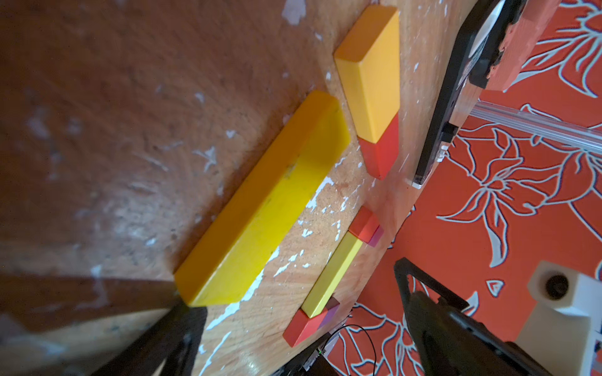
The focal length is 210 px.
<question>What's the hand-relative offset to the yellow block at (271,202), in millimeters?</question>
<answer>To get to the yellow block at (271,202): 13 mm to the left, 45 mm up and 8 mm forward.</answer>
